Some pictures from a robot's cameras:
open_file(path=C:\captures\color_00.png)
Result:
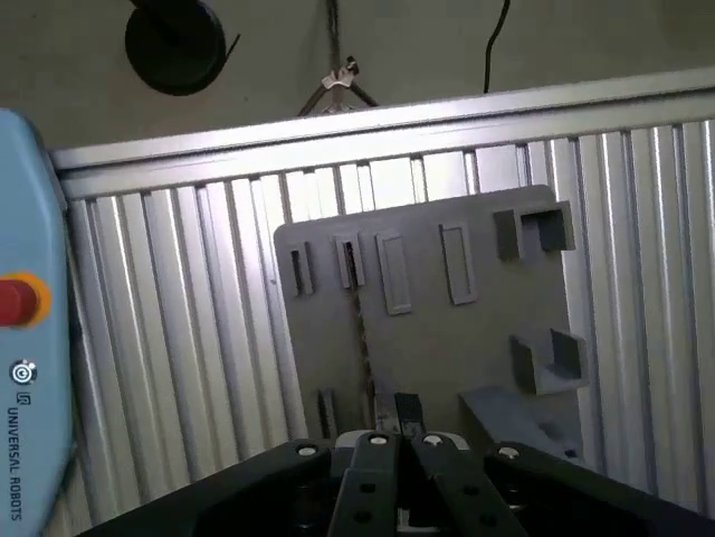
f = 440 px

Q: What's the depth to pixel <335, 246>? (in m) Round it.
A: The camera is 0.32m from pixel <335, 246>.
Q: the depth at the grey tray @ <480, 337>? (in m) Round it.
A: About 0.33m.
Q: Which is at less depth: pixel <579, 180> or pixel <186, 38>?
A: Pixel <579, 180> is closest.
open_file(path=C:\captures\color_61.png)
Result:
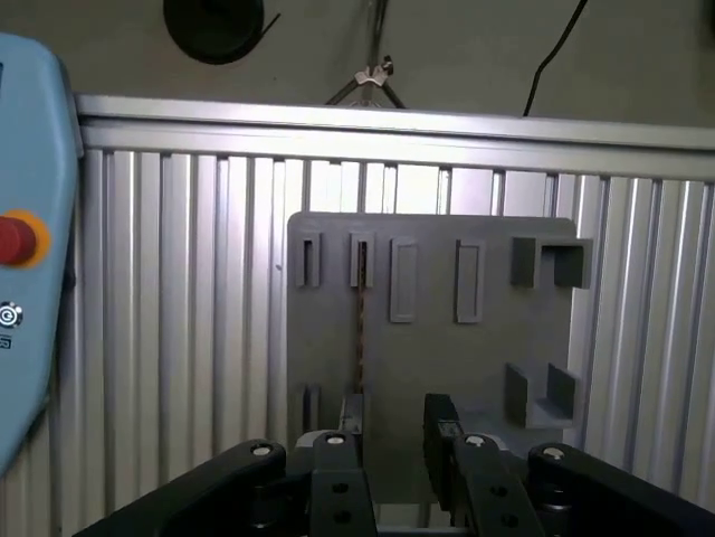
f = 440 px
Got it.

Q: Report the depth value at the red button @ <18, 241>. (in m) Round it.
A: Approximately 0.26m.
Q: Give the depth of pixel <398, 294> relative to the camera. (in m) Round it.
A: 0.31m from the camera.
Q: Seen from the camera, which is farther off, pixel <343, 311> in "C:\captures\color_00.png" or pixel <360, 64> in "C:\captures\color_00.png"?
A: Pixel <360, 64> in "C:\captures\color_00.png" is farther.
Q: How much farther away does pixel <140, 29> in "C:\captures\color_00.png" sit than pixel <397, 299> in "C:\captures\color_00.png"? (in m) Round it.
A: Pixel <140, 29> in "C:\captures\color_00.png" is 0.70m farther back.
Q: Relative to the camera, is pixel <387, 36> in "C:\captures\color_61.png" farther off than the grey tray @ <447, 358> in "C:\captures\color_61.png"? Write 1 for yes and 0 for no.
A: 1
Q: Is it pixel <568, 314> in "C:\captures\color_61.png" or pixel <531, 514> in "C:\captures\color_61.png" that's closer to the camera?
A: Pixel <531, 514> in "C:\captures\color_61.png", it seems.
